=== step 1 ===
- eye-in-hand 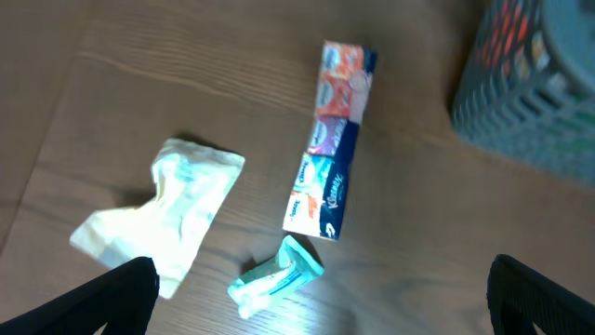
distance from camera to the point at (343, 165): 392 millimetres
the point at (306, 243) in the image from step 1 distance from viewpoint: 443 millimetres
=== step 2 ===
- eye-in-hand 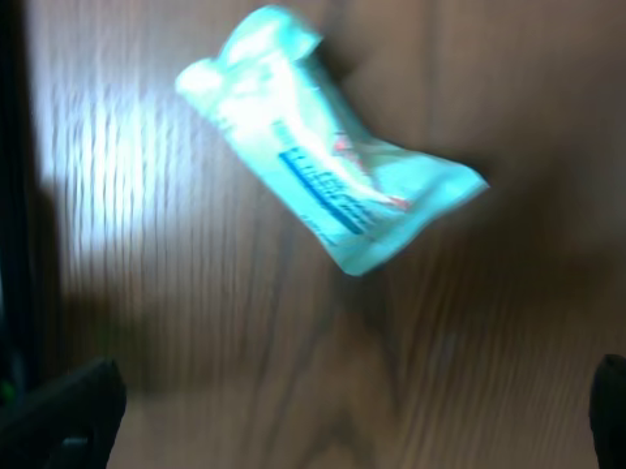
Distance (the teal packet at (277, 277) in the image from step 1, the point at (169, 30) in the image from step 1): 432 millimetres
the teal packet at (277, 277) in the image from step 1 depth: 389 millimetres
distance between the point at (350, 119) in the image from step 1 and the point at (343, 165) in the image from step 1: 61 millimetres
